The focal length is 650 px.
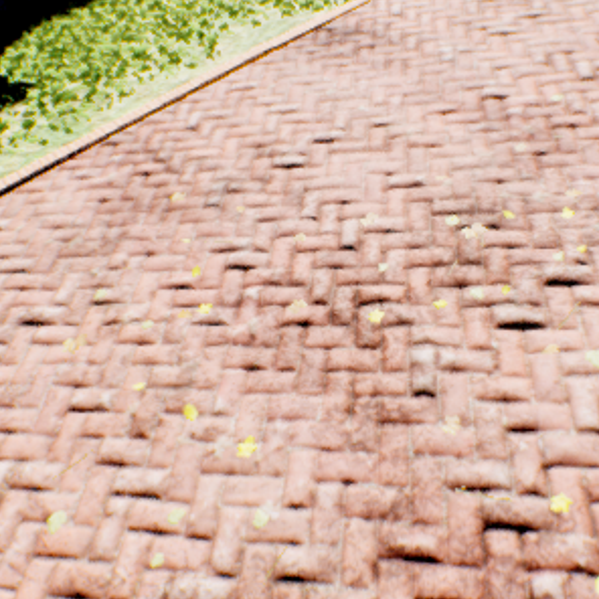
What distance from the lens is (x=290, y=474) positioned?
353 cm

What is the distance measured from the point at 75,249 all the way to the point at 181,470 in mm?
2380

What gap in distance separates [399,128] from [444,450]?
298cm

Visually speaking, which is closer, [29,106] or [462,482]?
[462,482]

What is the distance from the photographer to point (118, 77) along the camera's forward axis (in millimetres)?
7288

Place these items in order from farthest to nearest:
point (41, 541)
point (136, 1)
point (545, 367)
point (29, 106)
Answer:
point (136, 1) > point (29, 106) > point (41, 541) > point (545, 367)

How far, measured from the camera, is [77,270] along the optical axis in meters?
5.18

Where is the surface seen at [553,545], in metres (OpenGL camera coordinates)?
(1.14, -1.08, -2.91)

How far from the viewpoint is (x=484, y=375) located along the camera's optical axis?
356cm

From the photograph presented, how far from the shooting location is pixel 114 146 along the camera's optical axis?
6.31 meters

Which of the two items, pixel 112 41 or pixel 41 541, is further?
pixel 112 41

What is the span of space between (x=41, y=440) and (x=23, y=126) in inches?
161

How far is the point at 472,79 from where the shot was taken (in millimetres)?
5555

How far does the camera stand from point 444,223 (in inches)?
175

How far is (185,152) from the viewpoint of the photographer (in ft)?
19.4

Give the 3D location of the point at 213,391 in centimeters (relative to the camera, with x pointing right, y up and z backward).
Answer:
(-49, -52, -403)

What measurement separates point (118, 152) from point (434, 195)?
3170mm

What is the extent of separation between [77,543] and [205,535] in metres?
0.70

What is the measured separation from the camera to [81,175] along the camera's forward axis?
20.0 ft

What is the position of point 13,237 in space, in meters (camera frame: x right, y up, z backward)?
(-2.38, 0.56, -5.72)

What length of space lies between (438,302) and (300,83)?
10.7 feet

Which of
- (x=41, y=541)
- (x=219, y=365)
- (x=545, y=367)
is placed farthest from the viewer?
(x=219, y=365)

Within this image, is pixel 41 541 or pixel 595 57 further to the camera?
pixel 595 57
